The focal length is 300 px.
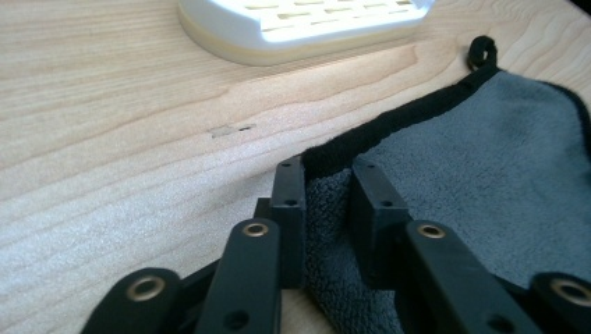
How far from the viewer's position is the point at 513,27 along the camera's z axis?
0.897 feet

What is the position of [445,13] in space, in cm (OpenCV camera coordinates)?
(12.2, -12.6, 24.5)

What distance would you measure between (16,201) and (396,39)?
0.680 feet

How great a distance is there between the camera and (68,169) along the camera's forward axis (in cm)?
9.6

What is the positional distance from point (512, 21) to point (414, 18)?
16.0 centimetres

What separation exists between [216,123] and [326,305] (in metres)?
0.079

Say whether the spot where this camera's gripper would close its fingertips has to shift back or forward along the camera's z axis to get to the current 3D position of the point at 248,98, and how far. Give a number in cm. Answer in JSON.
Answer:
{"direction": "forward", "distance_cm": 2.1}

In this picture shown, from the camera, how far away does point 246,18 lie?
12.5 cm

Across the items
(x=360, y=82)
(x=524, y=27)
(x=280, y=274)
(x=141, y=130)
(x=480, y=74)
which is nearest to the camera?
(x=280, y=274)

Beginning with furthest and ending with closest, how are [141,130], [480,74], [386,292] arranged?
[480,74] → [141,130] → [386,292]

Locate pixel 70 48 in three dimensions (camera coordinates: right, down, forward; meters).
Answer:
(-0.090, -0.048, 0.120)

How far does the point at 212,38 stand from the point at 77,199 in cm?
8.5

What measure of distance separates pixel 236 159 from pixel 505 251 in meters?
0.109

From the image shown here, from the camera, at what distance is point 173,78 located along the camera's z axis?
0.419 feet

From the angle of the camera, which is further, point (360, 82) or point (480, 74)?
point (480, 74)

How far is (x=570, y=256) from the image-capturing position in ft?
0.413

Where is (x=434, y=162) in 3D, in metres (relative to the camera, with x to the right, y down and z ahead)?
(0.063, -0.002, 0.137)

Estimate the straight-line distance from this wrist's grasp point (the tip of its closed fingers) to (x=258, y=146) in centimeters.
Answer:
3.1

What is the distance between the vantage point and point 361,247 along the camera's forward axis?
0.081 meters

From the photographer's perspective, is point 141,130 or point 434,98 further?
point 434,98

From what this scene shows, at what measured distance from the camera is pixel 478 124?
0.167 m

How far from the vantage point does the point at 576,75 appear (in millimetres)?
258

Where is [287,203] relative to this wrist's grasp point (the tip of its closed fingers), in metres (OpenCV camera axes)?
(-0.012, 0.002, -0.038)

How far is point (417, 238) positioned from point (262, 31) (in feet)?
0.357

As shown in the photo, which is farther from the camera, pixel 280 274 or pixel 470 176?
pixel 470 176

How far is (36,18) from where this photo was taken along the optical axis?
12.3 centimetres

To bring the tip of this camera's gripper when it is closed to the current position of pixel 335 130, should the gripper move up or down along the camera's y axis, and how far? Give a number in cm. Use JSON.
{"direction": "up", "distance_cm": 2.5}
